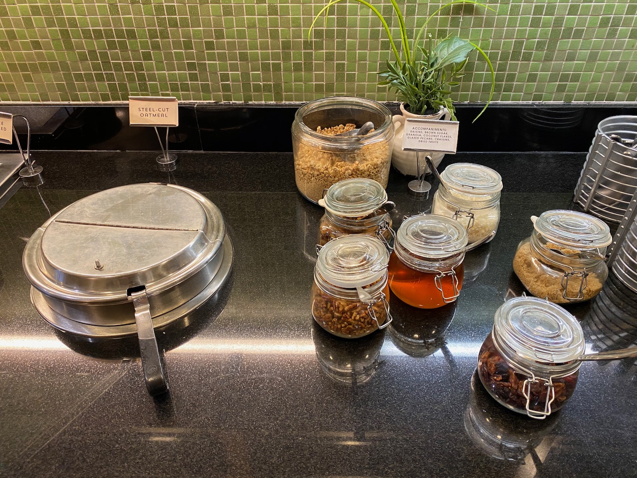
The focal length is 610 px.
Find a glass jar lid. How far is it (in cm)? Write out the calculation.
Location: (539, 330)
Endpoints: (495, 313), (584, 348)
Apparent size = √((584 − 495)² + (348 − 313)²) = 96 px
True size ≈ 10.2 cm
Distance = focal length × true size ÷ apparent size = 610 × 10.2 ÷ 96 = 64.8 cm
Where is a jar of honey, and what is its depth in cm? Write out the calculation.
Location: (428, 261)
Endpoints: (418, 306), (437, 215)
Apparent size = √((437 − 418)² + (306 − 215)²) = 93 px
True size ≈ 11.6 cm
Distance = focal length × true size ÷ apparent size = 610 × 11.6 ÷ 93 = 76.1 cm
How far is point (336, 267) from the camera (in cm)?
70.7
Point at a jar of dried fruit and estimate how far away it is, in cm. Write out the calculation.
Location: (531, 356)
Endpoints: (525, 412), (539, 299)
Apparent size = √((539 − 525)² + (412 − 299)²) = 114 px
True size ≈ 12.3 cm
Distance = focal length × true size ÷ apparent size = 610 × 12.3 ÷ 114 = 65.8 cm
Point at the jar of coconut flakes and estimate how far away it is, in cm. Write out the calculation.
Location: (470, 198)
Endpoints: (453, 164), (490, 239)
Apparent size = √((490 − 453)² + (239 − 164)²) = 84 px
True size ≈ 12.0 cm
Distance = focal length × true size ÷ apparent size = 610 × 12.0 ÷ 84 = 87.1 cm
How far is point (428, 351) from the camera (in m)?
0.756
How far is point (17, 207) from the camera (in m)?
1.021
